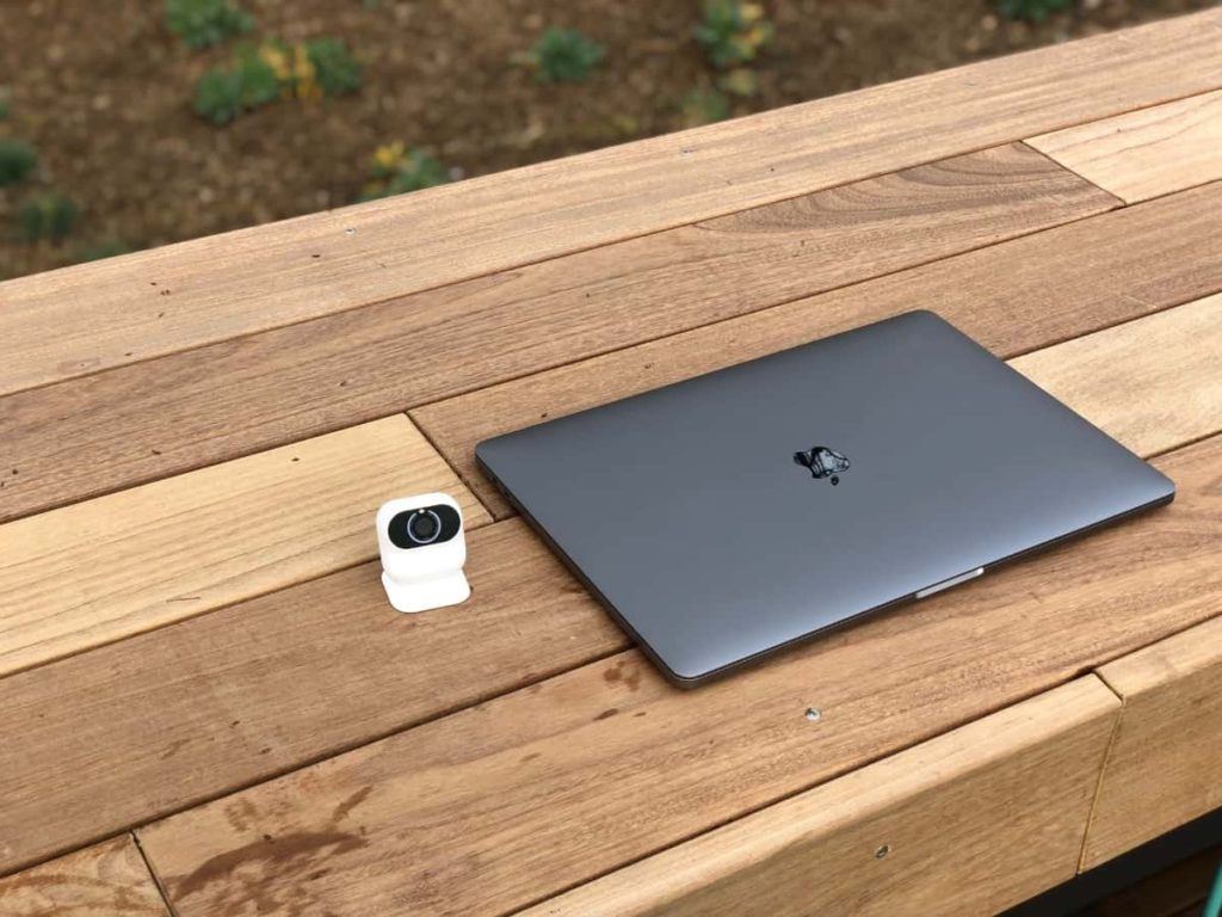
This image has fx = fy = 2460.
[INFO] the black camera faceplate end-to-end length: 4 cm
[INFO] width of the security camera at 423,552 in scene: 5 cm
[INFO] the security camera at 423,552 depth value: 132 cm
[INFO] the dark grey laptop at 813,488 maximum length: 35 cm
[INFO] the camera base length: 5 cm
